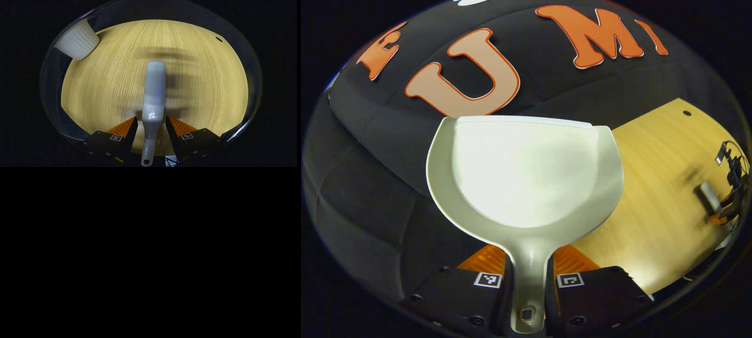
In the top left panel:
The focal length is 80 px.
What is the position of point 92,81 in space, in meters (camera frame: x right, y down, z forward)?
(-0.165, -0.012, 0.172)

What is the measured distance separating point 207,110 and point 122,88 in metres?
0.21

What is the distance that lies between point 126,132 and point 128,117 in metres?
0.07

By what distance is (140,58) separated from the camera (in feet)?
0.55

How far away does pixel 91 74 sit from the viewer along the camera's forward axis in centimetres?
17.8

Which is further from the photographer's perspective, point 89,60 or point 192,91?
point 89,60

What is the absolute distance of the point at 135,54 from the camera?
0.563 ft

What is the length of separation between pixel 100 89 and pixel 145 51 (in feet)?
0.53

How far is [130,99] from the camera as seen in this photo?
0.499 feet

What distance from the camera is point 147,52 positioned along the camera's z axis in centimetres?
17.0

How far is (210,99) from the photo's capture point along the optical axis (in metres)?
0.13

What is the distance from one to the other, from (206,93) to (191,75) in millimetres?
63

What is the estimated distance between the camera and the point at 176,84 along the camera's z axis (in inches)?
5.83

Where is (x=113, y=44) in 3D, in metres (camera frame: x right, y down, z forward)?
(-0.118, -0.155, 0.193)

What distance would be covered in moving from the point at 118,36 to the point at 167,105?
11.89 inches

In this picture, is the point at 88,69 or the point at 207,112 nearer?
the point at 207,112

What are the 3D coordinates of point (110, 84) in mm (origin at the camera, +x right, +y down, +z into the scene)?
(-93, -3, 163)

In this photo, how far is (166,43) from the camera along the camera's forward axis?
0.562 feet

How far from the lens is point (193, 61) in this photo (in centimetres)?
15.4

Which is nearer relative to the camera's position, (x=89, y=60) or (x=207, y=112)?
(x=207, y=112)

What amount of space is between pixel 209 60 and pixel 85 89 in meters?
0.39
